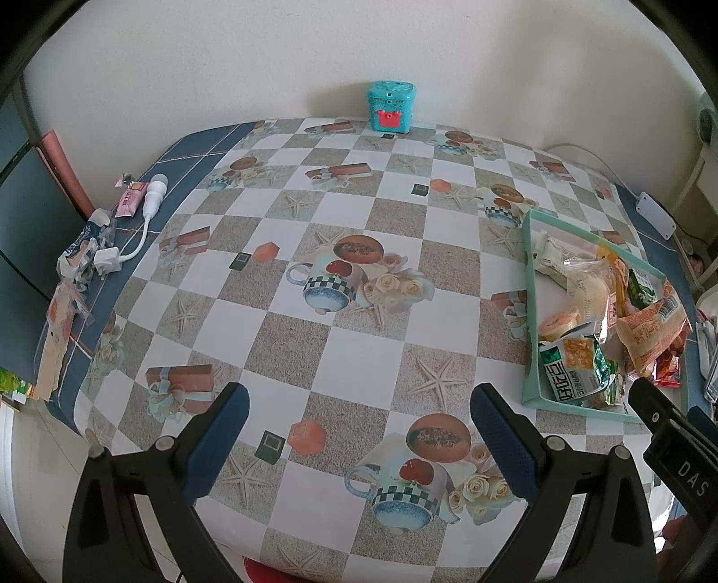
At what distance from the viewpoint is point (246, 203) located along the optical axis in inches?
13.57

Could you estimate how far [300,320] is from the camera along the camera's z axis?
0.827 feet

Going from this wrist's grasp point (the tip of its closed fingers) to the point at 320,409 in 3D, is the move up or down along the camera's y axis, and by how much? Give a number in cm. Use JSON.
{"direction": "down", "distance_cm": 4.6}

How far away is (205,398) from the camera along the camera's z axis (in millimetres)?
217

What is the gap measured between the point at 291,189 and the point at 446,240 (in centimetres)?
21.9

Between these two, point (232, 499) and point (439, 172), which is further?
point (439, 172)

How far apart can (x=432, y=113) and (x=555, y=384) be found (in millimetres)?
511

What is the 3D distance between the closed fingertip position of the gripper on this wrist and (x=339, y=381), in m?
0.097

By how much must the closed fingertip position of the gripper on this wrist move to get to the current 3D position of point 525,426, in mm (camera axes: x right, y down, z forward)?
(54, 3, -59)

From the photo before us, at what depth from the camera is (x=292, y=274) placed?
278 millimetres

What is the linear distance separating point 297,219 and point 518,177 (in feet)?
1.145

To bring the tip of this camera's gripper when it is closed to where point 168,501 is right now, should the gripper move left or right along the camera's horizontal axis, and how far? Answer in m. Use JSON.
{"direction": "left", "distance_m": 0.045}

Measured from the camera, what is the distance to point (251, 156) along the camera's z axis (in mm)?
416

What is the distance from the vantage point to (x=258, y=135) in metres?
0.458

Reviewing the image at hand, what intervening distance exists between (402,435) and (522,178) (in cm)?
41.8

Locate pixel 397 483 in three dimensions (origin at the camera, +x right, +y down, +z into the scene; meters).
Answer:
(0.030, 0.132, 0.178)

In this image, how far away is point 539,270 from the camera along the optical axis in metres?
0.253

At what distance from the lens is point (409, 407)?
0.685ft

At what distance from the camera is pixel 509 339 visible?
0.231 m

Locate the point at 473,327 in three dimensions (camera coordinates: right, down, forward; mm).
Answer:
(107, 17, 239)

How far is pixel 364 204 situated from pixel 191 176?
35.7 cm

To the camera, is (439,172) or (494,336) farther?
(439,172)

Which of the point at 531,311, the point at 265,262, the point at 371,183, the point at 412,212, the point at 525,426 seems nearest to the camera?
the point at 525,426

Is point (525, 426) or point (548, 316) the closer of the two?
point (525, 426)

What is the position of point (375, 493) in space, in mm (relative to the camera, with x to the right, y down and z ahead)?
(13, 139, 174)

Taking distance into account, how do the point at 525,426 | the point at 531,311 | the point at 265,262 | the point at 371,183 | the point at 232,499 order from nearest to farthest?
the point at 525,426
the point at 232,499
the point at 531,311
the point at 265,262
the point at 371,183

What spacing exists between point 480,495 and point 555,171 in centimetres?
52.9
